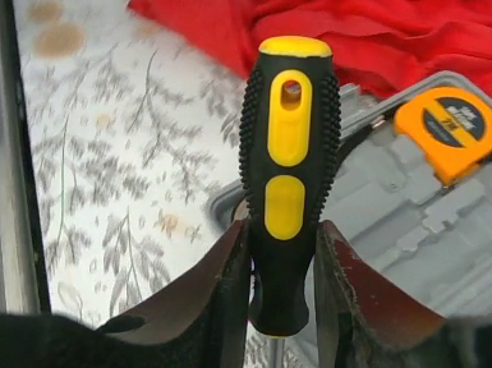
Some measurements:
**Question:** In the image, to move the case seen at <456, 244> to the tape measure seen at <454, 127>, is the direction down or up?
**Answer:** Up.

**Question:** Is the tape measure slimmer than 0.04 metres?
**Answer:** No.

